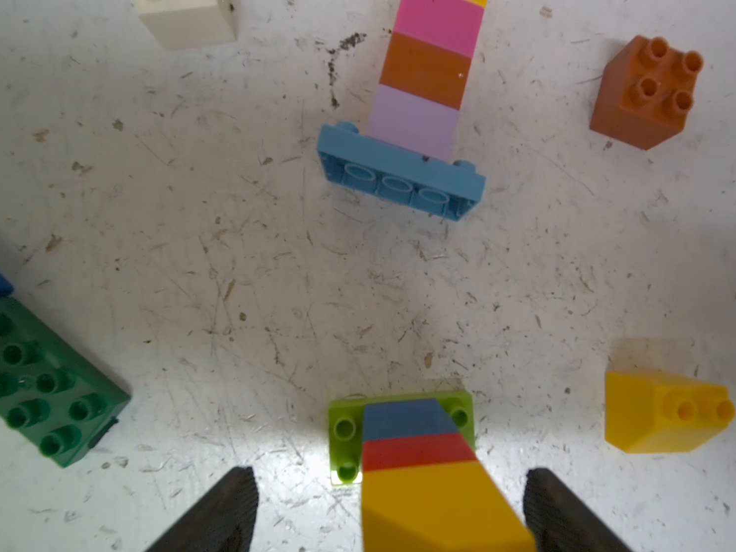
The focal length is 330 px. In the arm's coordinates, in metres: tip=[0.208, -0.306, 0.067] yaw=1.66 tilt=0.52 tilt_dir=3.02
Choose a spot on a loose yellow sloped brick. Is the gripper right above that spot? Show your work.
Loose yellow sloped brick: at (663, 413)
Where the gripper would land: (390, 485)
Error right in the image ~ 0.111 m
Error up in the image ~ 0.009 m
Image right, in the arm's axes = (cos(yaw), sin(yaw)) = (cos(1.66), sin(1.66)) = (-0.089, 0.996)
Image up, in the arm's axes = (-sin(yaw), cos(yaw)) = (-0.996, -0.089)
Move = error right * image right + error up * image up = 0.111 * (-0.089, 0.996) + 0.009 * (-0.996, -0.089) = (-0.019, 0.110) m
Goal = tip + move = (0.208, -0.306) + (-0.019, 0.110) = (0.189, -0.196) m
Length of the move = sqrt((-0.019)**2 + 0.110**2) = 0.112 m
Lined up (within 0.02 m)? 0.112 >= 0.02, so no
